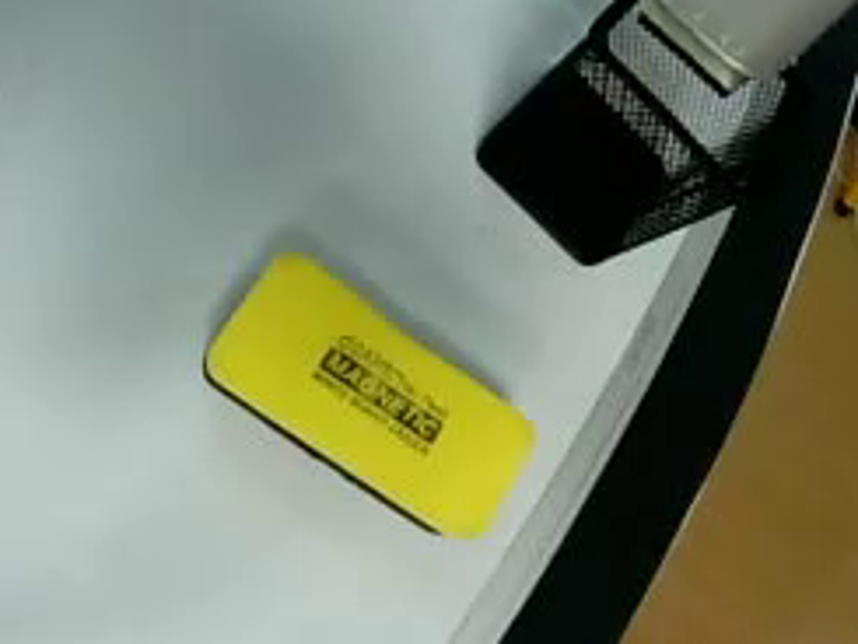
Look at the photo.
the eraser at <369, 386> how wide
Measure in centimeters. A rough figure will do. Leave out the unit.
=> 5
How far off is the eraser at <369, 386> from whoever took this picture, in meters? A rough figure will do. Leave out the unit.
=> 0.24
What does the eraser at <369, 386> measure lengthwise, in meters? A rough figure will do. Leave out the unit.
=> 0.11
